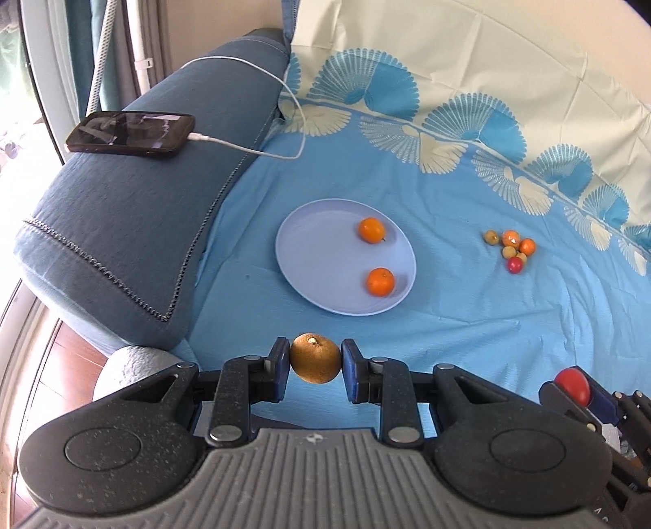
Checking: how far is the point at (289,173) from my camera right now? Tell me briefly.

Estimated at 0.497 m.

How far away does the point at (433,387) sit from the point where this was shot? Tell me briefly.

That's 0.089 m.

What's the depth to the point at (522,276)? Tell me briefly.

About 0.452 m.

please estimate depth for the point at (336,363)
Tell me briefly.

Somewhere near 0.129 m.

Given 0.2 m, is the point at (205,265) nearer the camera than that? Answer yes or no.

no

